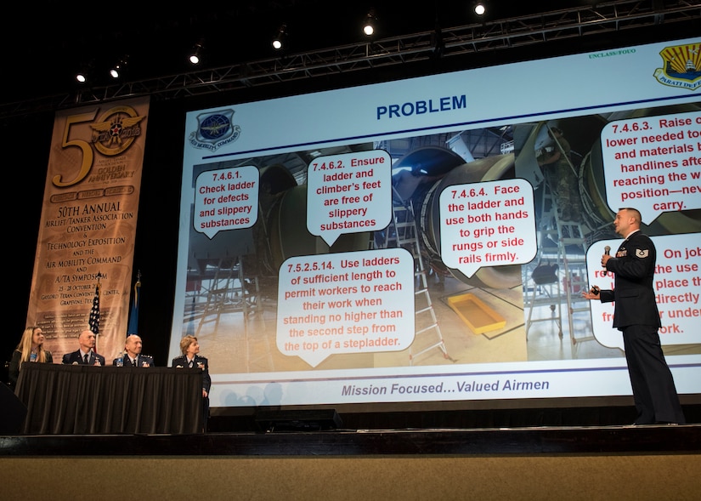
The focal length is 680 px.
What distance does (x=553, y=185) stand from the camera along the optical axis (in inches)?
216

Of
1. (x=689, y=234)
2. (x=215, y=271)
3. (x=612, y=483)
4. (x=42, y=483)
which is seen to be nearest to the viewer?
(x=612, y=483)

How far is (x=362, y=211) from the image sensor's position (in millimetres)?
5930

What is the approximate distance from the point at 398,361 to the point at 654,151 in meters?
2.62

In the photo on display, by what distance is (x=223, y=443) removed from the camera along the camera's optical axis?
201 cm

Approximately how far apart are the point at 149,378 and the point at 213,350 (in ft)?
7.46

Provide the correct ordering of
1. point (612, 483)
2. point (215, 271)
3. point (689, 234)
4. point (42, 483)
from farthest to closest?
point (215, 271) → point (689, 234) → point (42, 483) → point (612, 483)

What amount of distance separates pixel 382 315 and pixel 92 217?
330cm

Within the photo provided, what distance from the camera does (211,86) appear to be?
23.7 feet

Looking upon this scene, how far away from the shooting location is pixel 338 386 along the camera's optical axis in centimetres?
561

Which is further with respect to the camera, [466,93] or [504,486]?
[466,93]

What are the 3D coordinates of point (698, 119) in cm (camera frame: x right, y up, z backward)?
(272, 102, -531)

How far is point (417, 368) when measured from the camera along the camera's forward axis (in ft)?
17.9

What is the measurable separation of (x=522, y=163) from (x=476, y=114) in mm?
623

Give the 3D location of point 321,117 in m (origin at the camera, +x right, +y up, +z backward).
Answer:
(-0.27, 1.24, -6.33)

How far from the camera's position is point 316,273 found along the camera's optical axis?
19.5 feet

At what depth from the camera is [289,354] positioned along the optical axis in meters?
5.83

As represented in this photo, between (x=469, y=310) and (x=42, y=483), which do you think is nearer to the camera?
(x=42, y=483)

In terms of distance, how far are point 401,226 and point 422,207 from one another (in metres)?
0.24

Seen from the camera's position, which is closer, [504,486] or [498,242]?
[504,486]

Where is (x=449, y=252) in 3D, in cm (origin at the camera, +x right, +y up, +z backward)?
(82, -1, -562)

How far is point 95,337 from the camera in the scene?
6.29m

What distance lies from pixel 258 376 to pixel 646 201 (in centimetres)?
348
